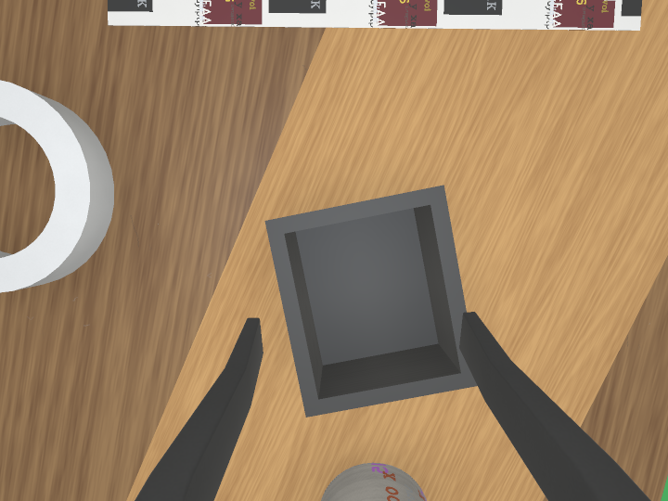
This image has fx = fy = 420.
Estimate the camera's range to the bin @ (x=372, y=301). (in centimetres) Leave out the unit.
24.6
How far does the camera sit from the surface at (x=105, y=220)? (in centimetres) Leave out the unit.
24.2
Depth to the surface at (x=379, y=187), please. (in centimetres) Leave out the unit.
24.4
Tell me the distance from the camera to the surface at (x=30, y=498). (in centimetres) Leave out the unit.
26.3
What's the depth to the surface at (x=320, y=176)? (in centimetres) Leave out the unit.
24.4
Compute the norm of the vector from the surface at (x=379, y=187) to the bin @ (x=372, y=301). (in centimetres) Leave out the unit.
6.5
